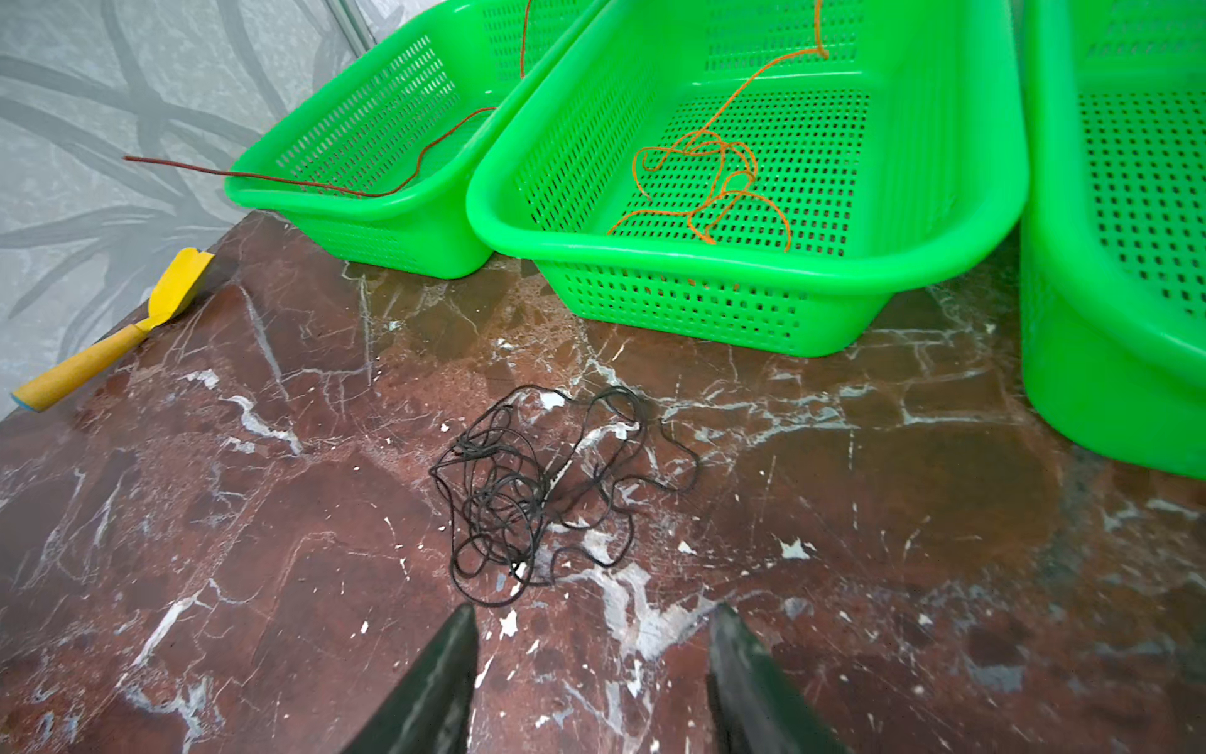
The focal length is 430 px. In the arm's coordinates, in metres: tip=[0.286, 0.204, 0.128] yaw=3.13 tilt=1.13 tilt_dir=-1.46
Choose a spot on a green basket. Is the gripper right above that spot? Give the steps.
Green basket: pixel (885, 134)
Where the gripper would land: (650, 671)
Gap right in the picture ~ 0.212 m
Gap up in the picture ~ 0.315 m
Picture right, in the arm's axes = (cos(yaw), sin(yaw)) = (cos(3.13), sin(3.13)) = (-1.000, 0.012)
Picture up, in the arm's axes = (-sin(yaw), cos(yaw)) = (-0.012, -1.000)
Move = gap right * picture right + gap up * picture up = 0.212 * (-1.000, 0.012) + 0.315 * (-0.012, -1.000) = (-0.216, -0.312) m
Goal = tip + move = (0.286, 0.204) + (-0.216, -0.312) = (0.070, -0.108) m
Length of the move = sqrt((-0.216)**2 + (-0.312)**2) = 0.379 m
Lined up (within 0.02 m)? 0.379 >= 0.02, so no
